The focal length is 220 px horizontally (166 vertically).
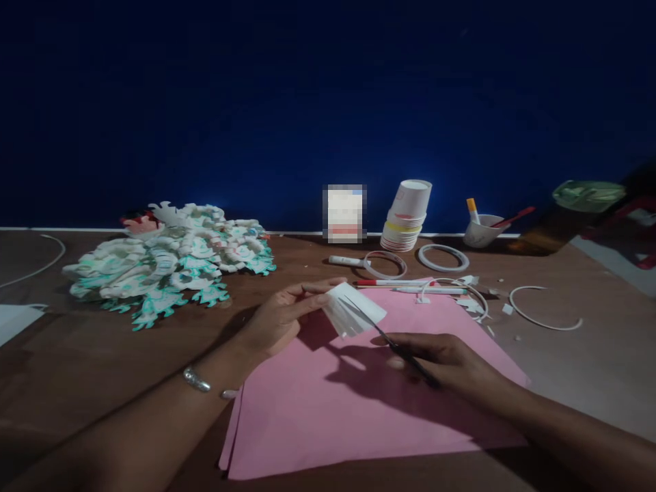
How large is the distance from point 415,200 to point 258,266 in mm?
328

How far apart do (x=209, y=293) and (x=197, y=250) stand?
10.3 cm

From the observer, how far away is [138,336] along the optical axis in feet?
1.05

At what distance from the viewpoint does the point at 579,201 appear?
13.41 inches

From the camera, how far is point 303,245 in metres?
0.49

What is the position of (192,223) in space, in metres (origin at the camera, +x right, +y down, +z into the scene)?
(-0.249, -0.055, 0.409)

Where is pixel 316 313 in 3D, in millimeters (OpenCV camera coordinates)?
(-16, 134, 324)

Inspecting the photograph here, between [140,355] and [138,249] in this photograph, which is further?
[138,249]

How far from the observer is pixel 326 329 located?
1.023ft

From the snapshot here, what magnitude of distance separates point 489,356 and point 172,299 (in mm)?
468

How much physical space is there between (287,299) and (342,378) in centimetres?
14.2

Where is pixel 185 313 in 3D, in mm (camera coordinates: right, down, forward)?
(-225, 141, 349)

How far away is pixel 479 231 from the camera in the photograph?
17.30 inches

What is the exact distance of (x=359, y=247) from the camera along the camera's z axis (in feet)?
1.57

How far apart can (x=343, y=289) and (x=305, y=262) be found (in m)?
0.18

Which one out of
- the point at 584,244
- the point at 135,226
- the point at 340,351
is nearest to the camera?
the point at 340,351

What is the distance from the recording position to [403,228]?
410 millimetres

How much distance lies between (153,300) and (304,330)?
24.4 cm

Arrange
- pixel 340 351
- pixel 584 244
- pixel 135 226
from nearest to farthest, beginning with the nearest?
pixel 340 351 < pixel 135 226 < pixel 584 244

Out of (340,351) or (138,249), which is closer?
(340,351)

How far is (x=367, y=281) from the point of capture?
38.0cm

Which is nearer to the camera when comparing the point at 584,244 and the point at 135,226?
the point at 135,226

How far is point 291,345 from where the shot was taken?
29.6 centimetres
